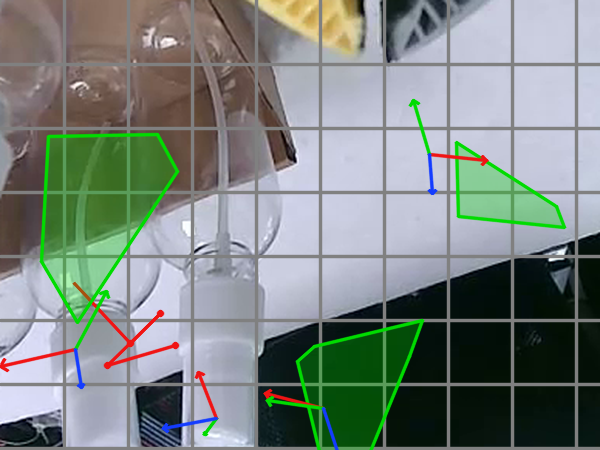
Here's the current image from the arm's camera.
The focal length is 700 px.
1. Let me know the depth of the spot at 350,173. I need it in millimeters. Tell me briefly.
Around 350 mm.
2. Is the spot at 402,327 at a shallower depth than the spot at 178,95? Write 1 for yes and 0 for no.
0
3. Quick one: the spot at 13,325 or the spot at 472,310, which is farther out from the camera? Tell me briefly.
It would be the spot at 472,310.
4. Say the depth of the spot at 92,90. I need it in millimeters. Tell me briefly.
Depth: 261 mm.
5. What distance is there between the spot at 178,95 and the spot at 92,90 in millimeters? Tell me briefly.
Around 32 mm, point to point.
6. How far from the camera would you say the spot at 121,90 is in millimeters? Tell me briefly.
Close to 262 mm.
